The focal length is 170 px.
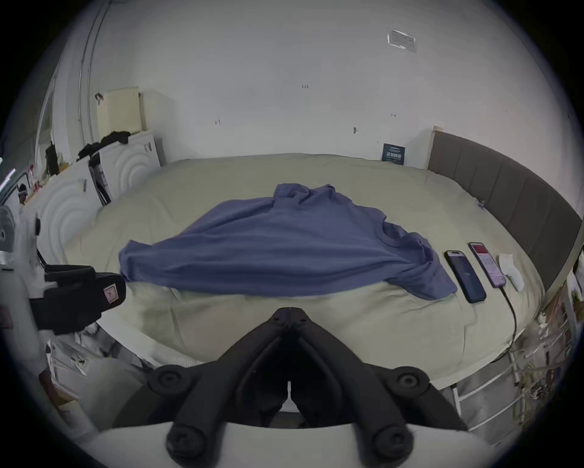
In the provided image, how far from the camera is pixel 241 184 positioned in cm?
60.5

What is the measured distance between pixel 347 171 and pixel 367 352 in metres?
0.72

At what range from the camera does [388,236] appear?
34.1 cm

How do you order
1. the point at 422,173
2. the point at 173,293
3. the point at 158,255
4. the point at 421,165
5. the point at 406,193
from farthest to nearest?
the point at 421,165, the point at 422,173, the point at 406,193, the point at 158,255, the point at 173,293

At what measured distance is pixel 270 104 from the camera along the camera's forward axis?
3.072 ft

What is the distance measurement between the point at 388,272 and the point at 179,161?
1.55m

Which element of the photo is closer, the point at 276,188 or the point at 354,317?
the point at 354,317

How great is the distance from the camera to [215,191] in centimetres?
56.6

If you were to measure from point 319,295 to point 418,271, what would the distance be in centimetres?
17.5

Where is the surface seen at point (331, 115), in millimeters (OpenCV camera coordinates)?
(259, -773, 942)

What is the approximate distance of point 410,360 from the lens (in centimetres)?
16.3

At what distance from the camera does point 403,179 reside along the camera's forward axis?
68.3cm

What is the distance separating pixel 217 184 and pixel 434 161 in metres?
1.31

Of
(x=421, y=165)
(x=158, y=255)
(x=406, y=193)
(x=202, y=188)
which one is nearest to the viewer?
(x=158, y=255)

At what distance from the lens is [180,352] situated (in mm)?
170

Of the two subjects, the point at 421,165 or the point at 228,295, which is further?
the point at 421,165

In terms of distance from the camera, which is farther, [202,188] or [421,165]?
[421,165]

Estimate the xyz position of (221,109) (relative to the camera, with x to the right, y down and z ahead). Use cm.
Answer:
(-50.6, -89.6, 97.0)

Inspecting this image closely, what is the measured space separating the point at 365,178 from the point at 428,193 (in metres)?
0.29

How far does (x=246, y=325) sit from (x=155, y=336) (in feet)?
0.51

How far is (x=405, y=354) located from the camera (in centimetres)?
17.1

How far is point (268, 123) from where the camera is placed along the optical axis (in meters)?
1.02

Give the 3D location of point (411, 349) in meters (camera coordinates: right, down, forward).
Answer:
(0.174, 0.167, 0.174)
